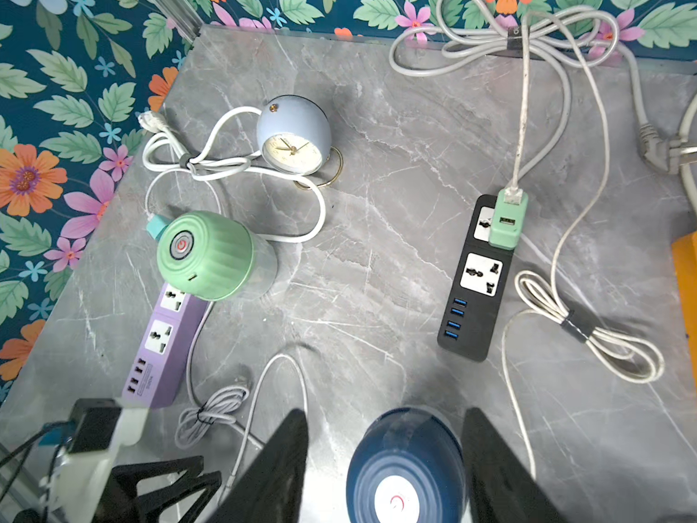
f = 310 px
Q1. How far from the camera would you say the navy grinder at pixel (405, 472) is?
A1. 20.8 cm.

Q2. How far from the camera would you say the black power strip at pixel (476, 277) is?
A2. 29.9 cm.

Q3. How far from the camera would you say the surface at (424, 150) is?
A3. 38.2 cm.

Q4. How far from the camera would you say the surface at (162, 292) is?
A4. 43.1 cm.

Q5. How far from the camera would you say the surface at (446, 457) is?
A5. 21.8 cm.

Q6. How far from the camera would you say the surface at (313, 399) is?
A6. 35.9 cm.

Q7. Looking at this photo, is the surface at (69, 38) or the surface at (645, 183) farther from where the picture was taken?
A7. The surface at (69, 38).

